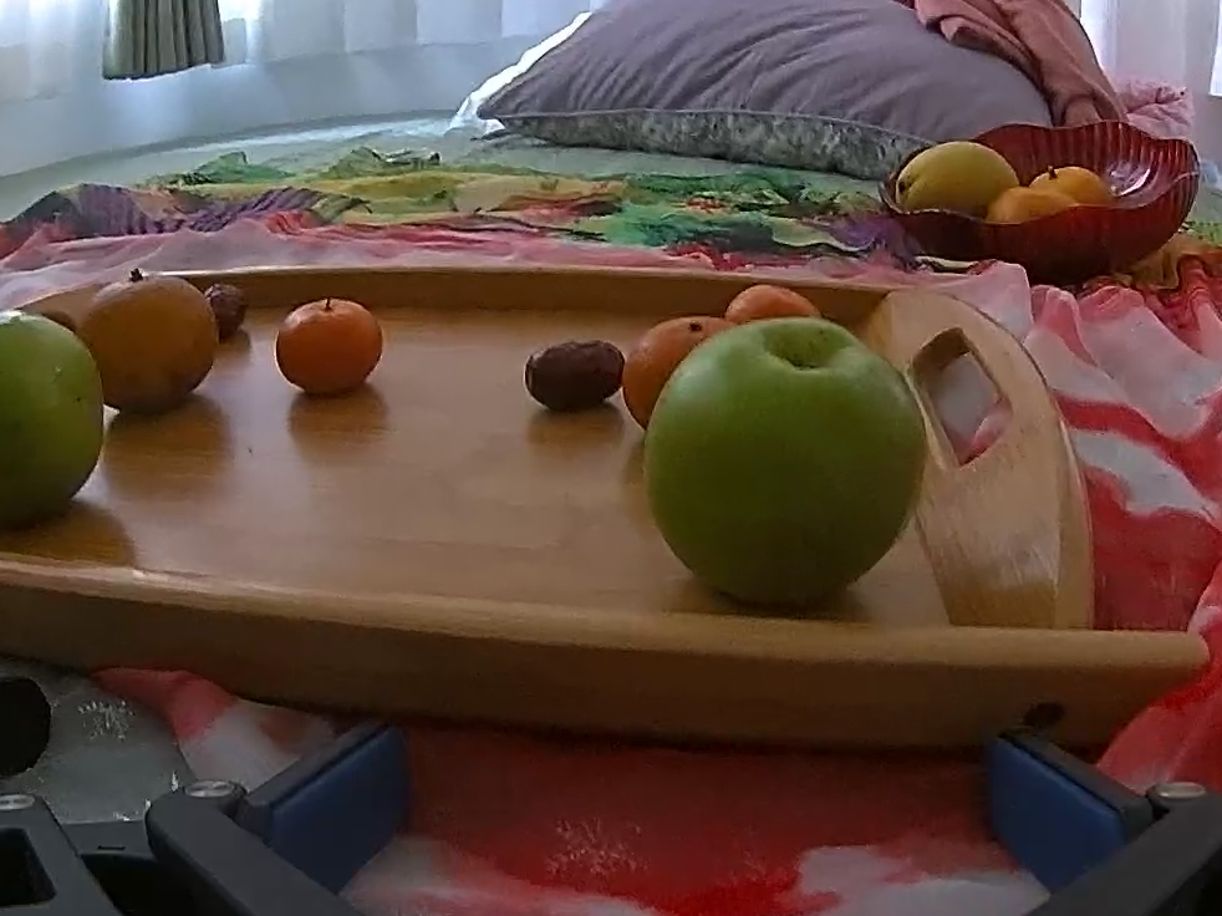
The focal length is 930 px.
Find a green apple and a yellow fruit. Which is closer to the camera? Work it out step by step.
Green apple: pixel (783, 452), depth ≈ 16.9 cm
Yellow fruit: pixel (962, 177), depth ≈ 54.3 cm
Depths: 16.9 < 54.3
Closer to the camera: green apple
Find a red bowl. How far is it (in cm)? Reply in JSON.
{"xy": [1149, 222], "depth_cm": 48.1}
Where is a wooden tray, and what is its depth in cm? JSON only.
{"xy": [437, 548], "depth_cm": 21.0}
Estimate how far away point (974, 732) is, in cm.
15.6
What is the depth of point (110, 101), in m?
1.452
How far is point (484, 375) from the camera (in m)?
0.307
